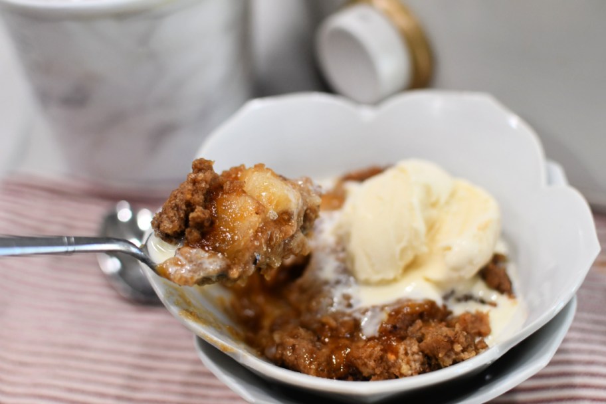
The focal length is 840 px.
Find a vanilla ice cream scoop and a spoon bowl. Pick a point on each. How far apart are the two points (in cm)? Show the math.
Vanilla ice cream scoop: pixel (418, 224), depth ≈ 24.7 cm
Spoon bowl: pixel (126, 263), depth ≈ 29.3 cm
Gap across the image ≈ 9.7 cm
Depth gap = 29.3 - 24.7 = 4.6 cm
Total distance = √(gap across the image² + depth gap²) = √(9.7² + 4.6²) = 10.7 cm
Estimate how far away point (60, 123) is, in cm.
31.4
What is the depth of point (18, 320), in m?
0.283
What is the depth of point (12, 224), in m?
0.313
